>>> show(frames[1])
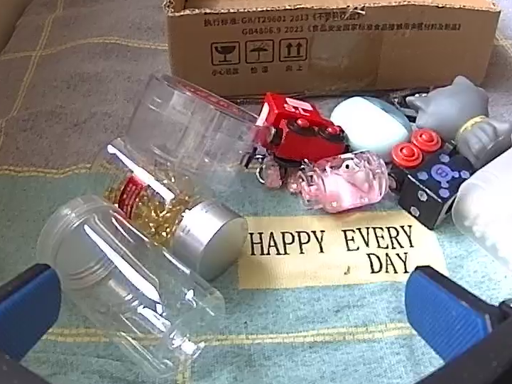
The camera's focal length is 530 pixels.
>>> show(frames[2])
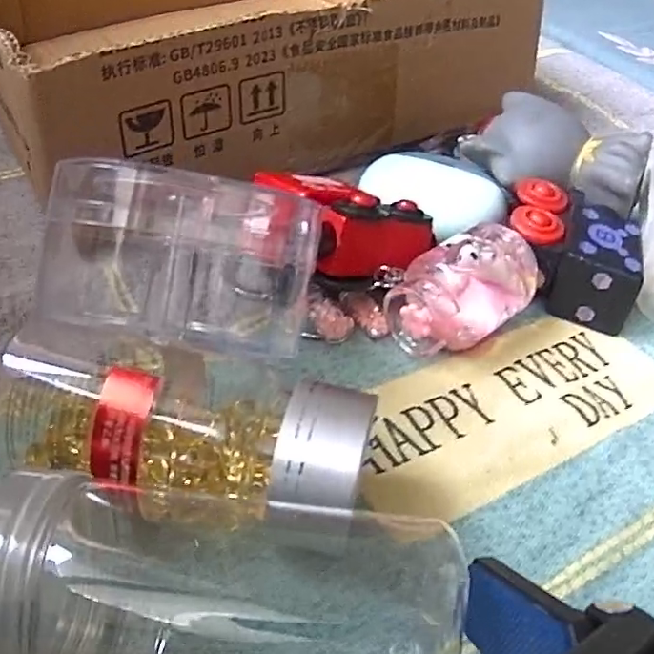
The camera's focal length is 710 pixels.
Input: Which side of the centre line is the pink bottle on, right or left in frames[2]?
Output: right
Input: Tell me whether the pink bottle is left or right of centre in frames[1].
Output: right
